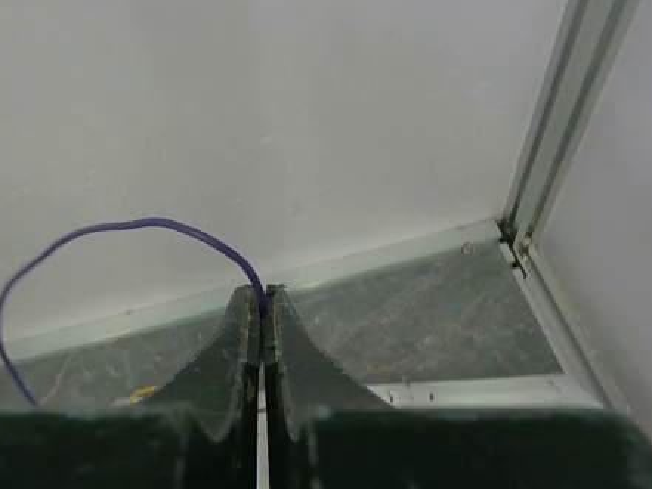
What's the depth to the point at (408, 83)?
16.5 in
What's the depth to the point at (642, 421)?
19.2 in
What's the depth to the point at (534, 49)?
16.7 in
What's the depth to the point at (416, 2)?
14.3 in
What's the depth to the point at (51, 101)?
13.7 in
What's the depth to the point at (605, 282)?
19.3 in
